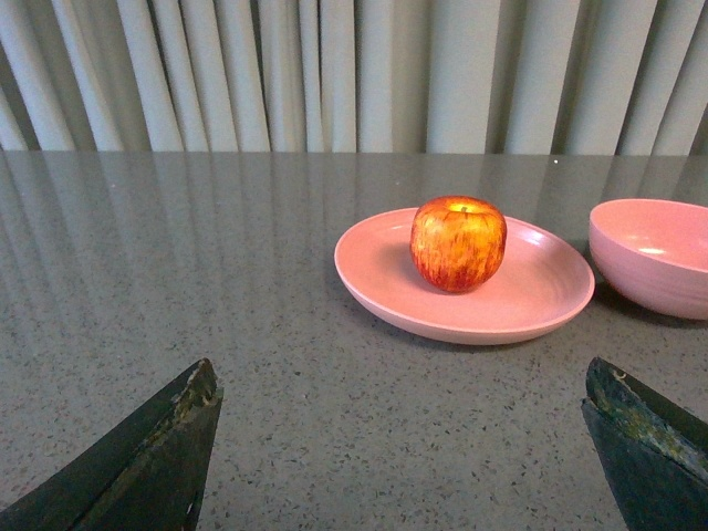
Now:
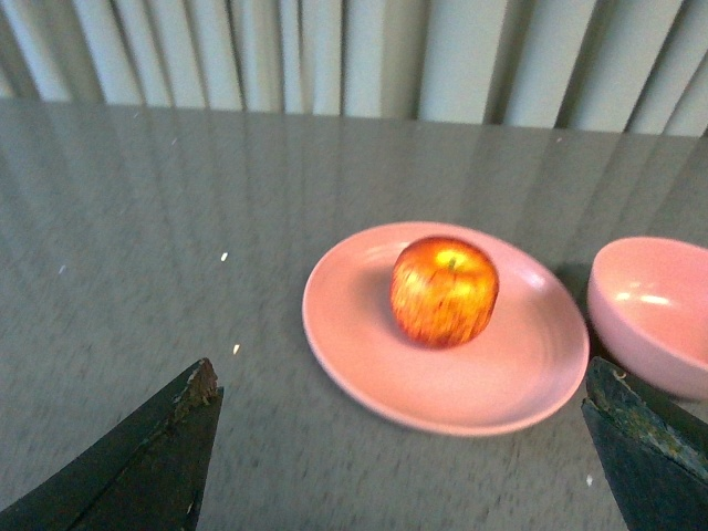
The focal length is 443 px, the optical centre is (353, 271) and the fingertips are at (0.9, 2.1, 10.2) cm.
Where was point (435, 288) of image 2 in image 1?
[449, 224]
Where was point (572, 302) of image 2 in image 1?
[577, 253]
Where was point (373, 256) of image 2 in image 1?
[394, 233]
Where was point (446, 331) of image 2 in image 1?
[463, 264]
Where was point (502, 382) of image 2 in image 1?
[518, 313]
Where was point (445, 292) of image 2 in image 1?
[459, 227]
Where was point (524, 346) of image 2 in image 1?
[536, 291]
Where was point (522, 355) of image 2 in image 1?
[535, 297]
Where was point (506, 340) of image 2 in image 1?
[519, 287]
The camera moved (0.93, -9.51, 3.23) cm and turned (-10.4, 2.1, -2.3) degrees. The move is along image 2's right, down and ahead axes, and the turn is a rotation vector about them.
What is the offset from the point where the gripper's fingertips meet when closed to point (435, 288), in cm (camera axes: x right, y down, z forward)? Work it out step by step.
Match in image 1: (449, 224)
Lens distortion: small
Without the rotation = (449, 224) rotated by (10.4, -2.1, 2.3) degrees = (439, 145)
Disparity in y = 145 − 288 = -143 px
Pixels from centre = 145 − 271 = -126 px
Depth = (focal length × move down − pixels from centre × move ahead) ÷ disparity = (443 × (-9.51) − (-126) × 3.23) ÷ (-143) = (-4212.93 − (-406.98)) ÷ (-143) = -3805.95 ÷ (-143) = 26.6 cm
Right of the camera = (x − centre x) × depth ÷ focal length = (435 − 353) × 26.6 ÷ 443 = 4.9 cm
Down from the camera = (y − centre y) × depth ÷ focal length = (288 − 271) × 26.6 ÷ 443 = 1.0 cm
Offset = (right, down, depth) − fingertips = (4.9, 1.0, 26.6) − (0.9, 2.1, 10.2) = (4.0, -1.1, 16.4) cm
Between the fingers? no
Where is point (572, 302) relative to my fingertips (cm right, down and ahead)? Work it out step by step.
Match in image 1: (577, 253)
Lens distortion: small
Without the rotation = (577, 253) rotated by (10.4, -2.1, 2.3) degrees = (564, 181)
Disparity in y = 181 − 302 = -121 px
Pixels from centre = 181 − 271 = -90 px
Depth = (focal length × move down − pixels from centre × move ahead) ÷ disparity = (443 × (-9.51) − (-90) × 3.23) ÷ (-121) = (-4212.93 − (-290.7)) ÷ (-121) = -3922.23 ÷ (-121) = 32.4 cm
Right of the camera = (x − centre x) × depth ÷ focal length = (572 − 353) × 32.4 ÷ 443 = 16.0 cm
Down from the camera = (y − centre y) × depth ÷ focal length = (302 − 271) × 32.4 ÷ 443 = 2.3 cm
Offset = (right, down, depth) − fingertips = (16.0, 2.3, 32.4) − (0.9, 2.1, 10.2) = (15.1, 0.2, 22.2) cm
Between the fingers? no
